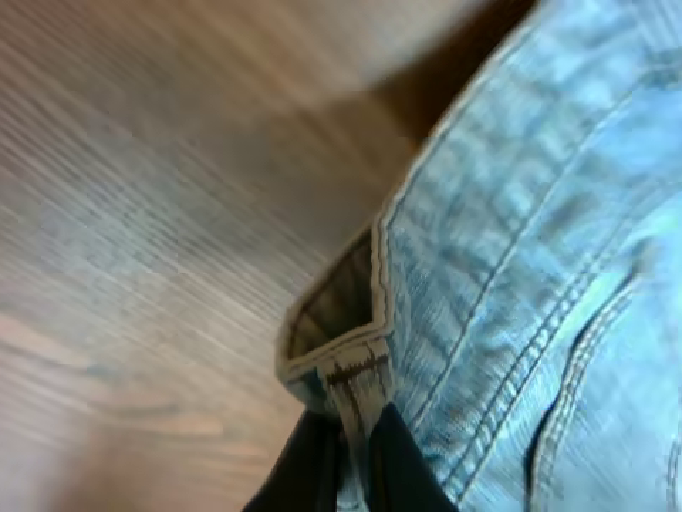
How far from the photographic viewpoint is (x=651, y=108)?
0.548ft

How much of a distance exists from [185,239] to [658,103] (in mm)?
184

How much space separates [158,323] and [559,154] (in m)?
0.172

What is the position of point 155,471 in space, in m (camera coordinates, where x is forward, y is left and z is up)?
(0.233, 0.093, -0.108)

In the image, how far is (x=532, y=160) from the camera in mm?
173

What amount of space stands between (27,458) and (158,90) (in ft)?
0.621

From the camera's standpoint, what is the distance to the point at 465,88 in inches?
6.04

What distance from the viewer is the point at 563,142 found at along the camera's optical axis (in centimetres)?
17.1

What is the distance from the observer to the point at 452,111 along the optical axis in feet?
0.515

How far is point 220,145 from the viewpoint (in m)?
0.158

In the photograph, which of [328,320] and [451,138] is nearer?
[328,320]

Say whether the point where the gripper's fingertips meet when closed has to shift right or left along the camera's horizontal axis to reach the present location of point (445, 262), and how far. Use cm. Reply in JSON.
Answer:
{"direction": "right", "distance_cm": 3.9}

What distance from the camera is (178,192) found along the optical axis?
0.165 meters

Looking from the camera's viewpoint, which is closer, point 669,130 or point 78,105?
point 78,105

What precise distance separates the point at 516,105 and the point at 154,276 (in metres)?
0.148

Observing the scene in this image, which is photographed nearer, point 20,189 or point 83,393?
point 20,189

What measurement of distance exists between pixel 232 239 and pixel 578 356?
0.170 m

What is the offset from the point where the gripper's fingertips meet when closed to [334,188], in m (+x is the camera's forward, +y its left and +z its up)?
(0.072, 0.005, 0.058)

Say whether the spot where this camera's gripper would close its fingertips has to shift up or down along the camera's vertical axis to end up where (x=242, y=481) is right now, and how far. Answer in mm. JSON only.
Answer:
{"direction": "down", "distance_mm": 83}

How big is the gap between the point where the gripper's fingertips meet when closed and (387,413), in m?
0.015

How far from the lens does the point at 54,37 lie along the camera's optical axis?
0.460ft

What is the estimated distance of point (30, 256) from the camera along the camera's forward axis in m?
0.173

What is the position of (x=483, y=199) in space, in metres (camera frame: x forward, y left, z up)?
(0.178, -0.056, 0.022)

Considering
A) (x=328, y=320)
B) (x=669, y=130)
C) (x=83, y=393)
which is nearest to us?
(x=328, y=320)

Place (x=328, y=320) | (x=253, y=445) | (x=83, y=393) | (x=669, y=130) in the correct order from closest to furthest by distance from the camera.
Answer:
1. (x=328, y=320)
2. (x=669, y=130)
3. (x=83, y=393)
4. (x=253, y=445)

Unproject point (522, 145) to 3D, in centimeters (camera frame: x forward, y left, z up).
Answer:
(17.0, -6.8, 4.1)

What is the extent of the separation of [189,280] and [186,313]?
1.6cm
